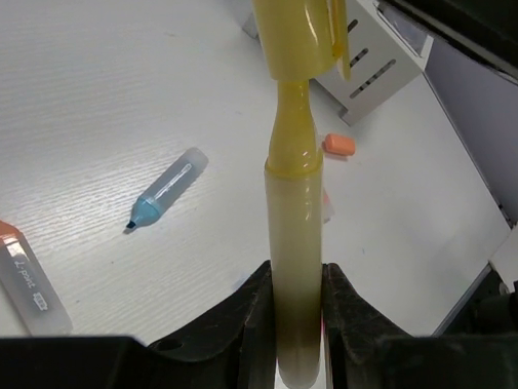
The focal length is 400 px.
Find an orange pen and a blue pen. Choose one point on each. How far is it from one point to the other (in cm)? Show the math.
Orange pen: at (9, 255), depth ≈ 26.8 cm
Blue pen: at (153, 203), depth ≈ 33.8 cm
Offset in the image plane ≈ 7.9 cm
Depth offset = 33.8 − 26.8 = 7.0 cm
Total distance = √(offset in the image plane² + depth offset²) = √(7.9² + 7.0²) = 10.6 cm
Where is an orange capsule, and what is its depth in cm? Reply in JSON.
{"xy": [337, 143], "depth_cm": 49.8}
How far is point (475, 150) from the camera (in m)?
0.780
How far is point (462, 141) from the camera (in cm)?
73.5
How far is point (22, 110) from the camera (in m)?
0.310
